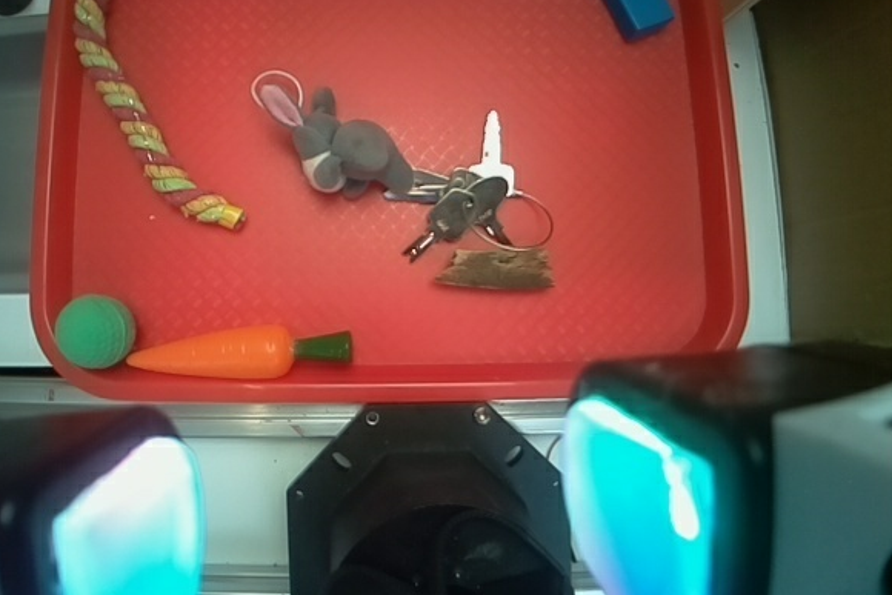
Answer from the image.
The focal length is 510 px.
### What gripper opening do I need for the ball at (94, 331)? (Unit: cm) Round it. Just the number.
4

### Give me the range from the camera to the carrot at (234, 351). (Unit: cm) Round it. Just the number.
27

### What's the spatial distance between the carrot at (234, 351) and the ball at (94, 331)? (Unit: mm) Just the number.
71

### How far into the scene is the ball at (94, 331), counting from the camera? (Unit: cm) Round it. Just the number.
25

